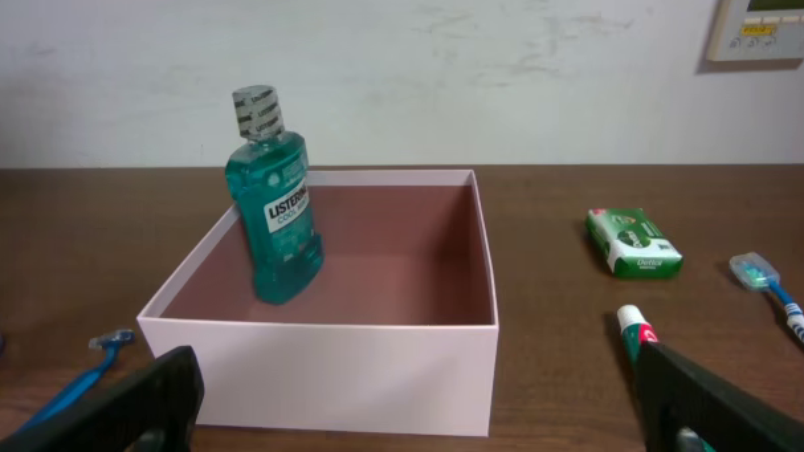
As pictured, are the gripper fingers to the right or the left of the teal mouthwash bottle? right
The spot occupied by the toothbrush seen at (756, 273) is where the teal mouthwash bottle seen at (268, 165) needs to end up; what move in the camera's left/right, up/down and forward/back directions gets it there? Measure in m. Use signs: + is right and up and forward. (0.402, -0.087, 0.053)
